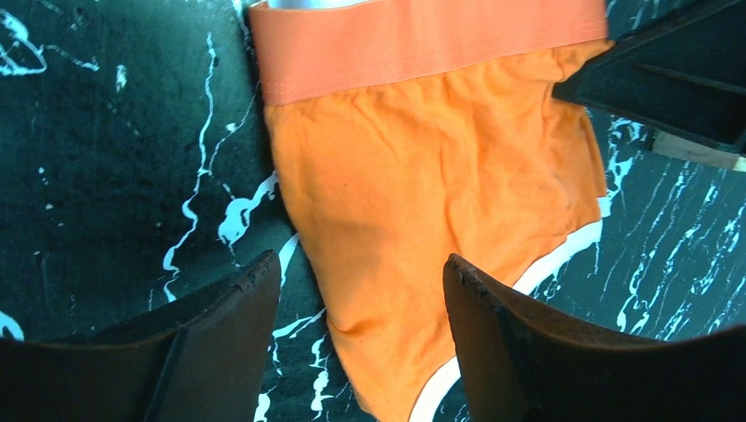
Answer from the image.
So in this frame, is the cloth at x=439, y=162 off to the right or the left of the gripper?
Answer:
right
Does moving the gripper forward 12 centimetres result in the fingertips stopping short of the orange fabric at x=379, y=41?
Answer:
no
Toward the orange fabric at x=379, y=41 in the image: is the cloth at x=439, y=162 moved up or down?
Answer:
up
